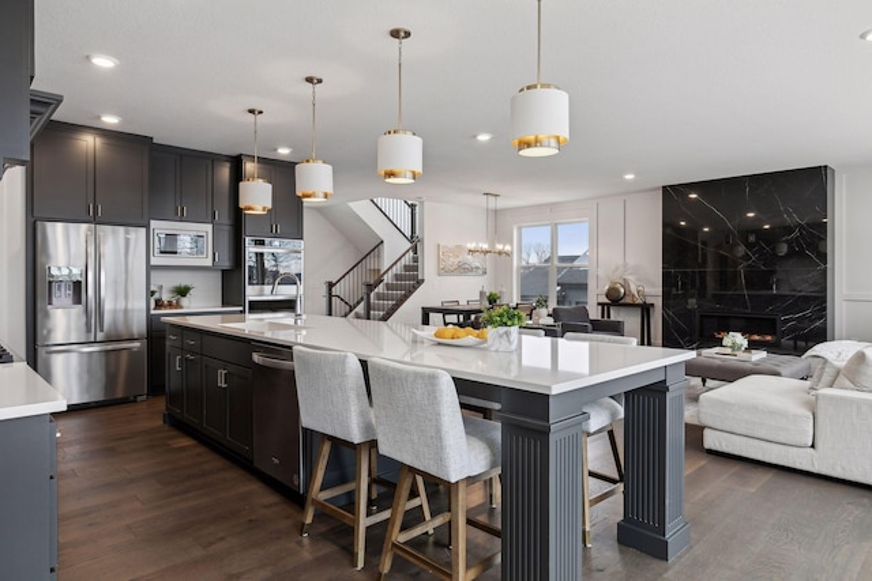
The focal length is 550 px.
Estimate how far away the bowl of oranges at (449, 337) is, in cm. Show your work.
Opposite edges: (413, 332), (487, 338)
True size ≈ 37.1 cm
Size in the image = √((487 − 413)² + (338 − 332)²) = 74 px
Distance from the camera = focal length × true size ÷ size in the image = 550 × 37.1 ÷ 74 = 275.7 cm
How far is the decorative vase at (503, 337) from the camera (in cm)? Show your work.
Opposite edges: (487, 338), (519, 338)
True size ≈ 14.7 cm
Size in the image = 519 − 487 = 32 px
Distance from the camera = focal length × true size ÷ size in the image = 550 × 14.7 ÷ 32 = 252.7 cm
